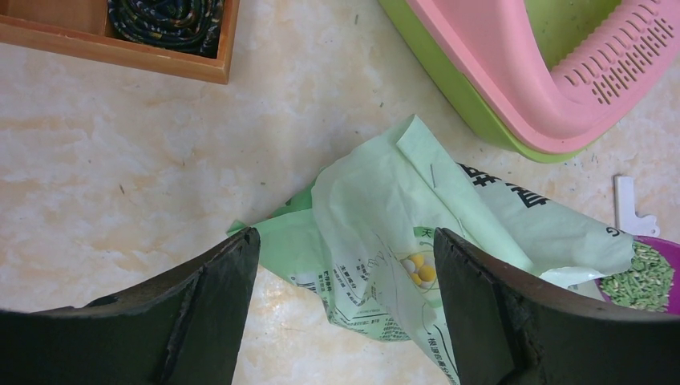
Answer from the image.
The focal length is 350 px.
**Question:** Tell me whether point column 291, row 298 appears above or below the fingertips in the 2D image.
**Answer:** Below

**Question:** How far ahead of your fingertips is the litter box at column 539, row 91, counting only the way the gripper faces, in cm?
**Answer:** Approximately 16.1 cm

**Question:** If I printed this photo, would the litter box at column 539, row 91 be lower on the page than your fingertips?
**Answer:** No

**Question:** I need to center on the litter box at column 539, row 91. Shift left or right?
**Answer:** Right

